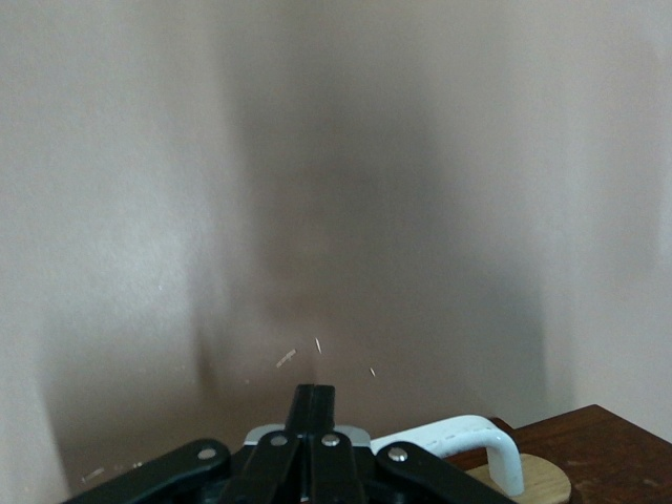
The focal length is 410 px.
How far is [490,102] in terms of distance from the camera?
0.296 m

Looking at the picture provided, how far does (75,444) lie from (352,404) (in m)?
0.183

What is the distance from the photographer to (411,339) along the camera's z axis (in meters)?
0.304

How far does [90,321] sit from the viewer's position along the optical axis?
0.820 feet

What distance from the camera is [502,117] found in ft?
0.985

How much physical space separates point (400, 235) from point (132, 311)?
18.5cm

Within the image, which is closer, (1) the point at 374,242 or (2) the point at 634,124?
(1) the point at 374,242

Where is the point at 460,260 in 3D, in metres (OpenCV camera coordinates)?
(0.091, 0.003, 0.306)

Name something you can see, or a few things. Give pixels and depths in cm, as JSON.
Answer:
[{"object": "handle", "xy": [473, 440], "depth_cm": 16.2}]

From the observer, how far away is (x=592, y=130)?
0.321m

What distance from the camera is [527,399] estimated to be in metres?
0.337

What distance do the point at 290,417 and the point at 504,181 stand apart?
0.818 feet

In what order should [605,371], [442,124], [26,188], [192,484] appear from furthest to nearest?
[605,371] > [442,124] > [26,188] > [192,484]

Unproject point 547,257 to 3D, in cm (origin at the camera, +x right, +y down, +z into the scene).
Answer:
(16.7, 0.1, 32.5)

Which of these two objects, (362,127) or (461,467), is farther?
(362,127)

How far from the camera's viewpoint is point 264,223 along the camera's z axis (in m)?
0.268

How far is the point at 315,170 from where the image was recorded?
27.2 centimetres

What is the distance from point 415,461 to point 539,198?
0.883ft
